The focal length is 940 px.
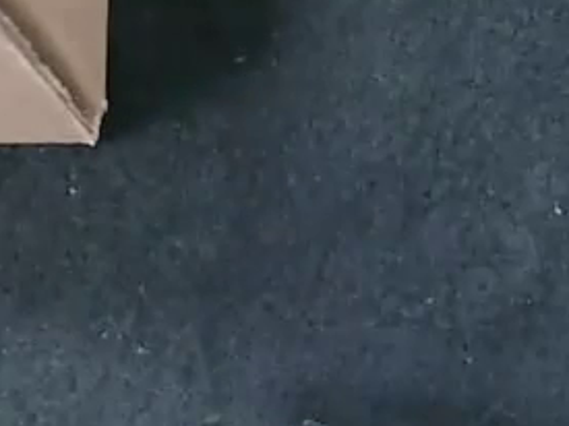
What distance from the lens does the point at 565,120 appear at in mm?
148

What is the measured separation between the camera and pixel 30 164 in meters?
0.149

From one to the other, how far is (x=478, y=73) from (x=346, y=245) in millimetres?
35

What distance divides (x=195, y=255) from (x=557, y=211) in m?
0.057

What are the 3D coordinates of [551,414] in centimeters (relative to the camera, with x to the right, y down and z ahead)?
(4.1, 3.1, 14.0)

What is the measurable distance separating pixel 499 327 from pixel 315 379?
0.030 meters

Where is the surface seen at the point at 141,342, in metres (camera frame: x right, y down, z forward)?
(-0.022, 0.020, 0.144)

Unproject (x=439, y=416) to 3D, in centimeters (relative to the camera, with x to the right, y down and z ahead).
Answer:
(2.4, 3.1, 14.1)

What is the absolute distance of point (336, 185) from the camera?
0.147 meters

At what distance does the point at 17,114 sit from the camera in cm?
13.3

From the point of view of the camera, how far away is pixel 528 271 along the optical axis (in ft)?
0.473

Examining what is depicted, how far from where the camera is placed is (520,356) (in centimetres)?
14.2

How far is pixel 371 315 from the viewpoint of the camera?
14.4cm

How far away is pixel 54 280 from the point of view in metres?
0.146

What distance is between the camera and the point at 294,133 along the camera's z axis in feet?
0.489

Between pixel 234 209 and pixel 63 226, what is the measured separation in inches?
1.05

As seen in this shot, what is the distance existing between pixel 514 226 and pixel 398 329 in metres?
0.024

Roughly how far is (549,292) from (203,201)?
0.056 metres
